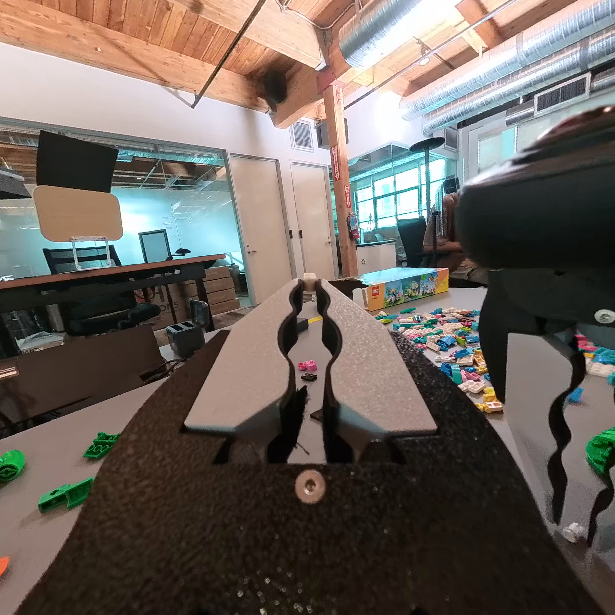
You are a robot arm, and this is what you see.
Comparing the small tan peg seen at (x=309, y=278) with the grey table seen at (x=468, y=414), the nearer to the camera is the grey table.
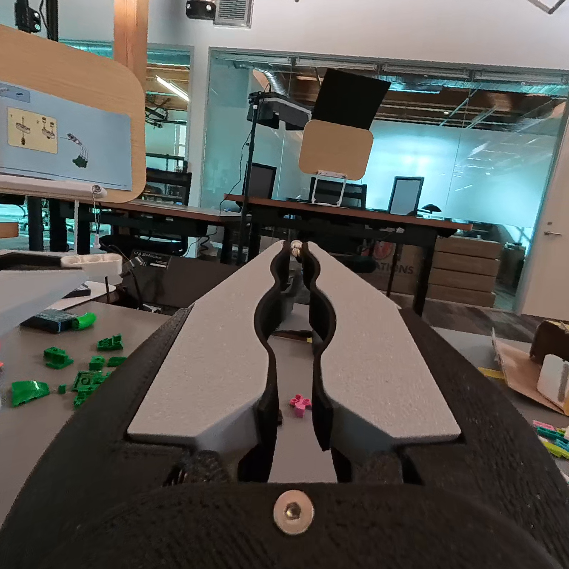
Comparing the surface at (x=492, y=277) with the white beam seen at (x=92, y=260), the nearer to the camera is the white beam seen at (x=92, y=260).
